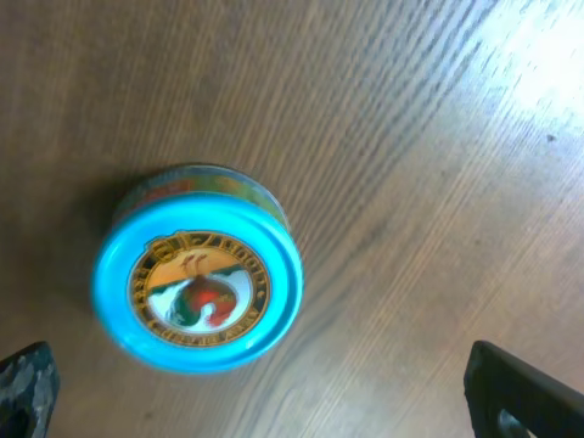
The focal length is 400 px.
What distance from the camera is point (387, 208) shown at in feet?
0.568

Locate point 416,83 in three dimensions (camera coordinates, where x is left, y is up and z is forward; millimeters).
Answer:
(-47, 51, 153)

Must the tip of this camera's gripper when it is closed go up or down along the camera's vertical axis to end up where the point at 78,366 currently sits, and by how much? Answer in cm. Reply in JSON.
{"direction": "down", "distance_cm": 3.6}

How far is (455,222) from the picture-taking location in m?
0.183

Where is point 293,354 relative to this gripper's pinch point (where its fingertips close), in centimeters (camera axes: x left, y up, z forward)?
(-0.8, -3.4, 10.4)

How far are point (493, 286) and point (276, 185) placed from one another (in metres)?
0.124

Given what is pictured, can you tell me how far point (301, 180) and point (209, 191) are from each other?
0.047 m

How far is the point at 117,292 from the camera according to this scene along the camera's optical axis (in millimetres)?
129

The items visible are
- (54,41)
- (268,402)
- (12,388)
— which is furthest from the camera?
(268,402)

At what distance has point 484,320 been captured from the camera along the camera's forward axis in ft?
0.697

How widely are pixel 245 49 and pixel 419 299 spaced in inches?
5.54

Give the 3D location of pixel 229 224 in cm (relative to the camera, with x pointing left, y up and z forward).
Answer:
(2.0, -0.2, 12.7)

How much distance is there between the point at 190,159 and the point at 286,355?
11.0 cm

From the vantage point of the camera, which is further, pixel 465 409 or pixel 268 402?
pixel 465 409

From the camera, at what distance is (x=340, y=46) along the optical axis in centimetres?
14.2

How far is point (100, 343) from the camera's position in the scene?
0.578ft

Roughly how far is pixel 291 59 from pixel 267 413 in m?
0.179

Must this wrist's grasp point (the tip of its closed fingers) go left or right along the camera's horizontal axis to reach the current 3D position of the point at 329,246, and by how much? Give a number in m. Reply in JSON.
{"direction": "right", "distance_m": 0.023}

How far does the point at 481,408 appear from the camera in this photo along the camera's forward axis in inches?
3.56

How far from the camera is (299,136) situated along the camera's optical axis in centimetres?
15.3

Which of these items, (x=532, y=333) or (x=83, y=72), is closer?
(x=83, y=72)

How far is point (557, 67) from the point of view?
160mm

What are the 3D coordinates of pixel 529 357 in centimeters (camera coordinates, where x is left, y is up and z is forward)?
(-13.3, -7.8, 23.1)

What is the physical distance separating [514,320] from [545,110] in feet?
0.363

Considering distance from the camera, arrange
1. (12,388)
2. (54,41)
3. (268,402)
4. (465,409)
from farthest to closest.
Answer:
(465,409) > (268,402) > (54,41) > (12,388)

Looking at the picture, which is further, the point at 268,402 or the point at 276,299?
the point at 268,402

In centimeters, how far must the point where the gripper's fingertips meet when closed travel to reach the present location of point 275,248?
4.6
